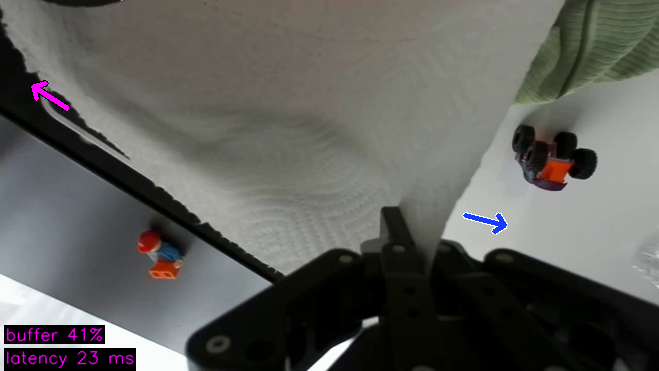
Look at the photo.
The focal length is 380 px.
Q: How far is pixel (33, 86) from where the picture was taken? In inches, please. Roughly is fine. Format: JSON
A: {"result_in": 7}
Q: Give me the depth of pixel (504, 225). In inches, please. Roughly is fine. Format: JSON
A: {"result_in": 19}
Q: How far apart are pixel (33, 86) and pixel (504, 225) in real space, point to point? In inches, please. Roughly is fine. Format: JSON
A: {"result_in": 19}
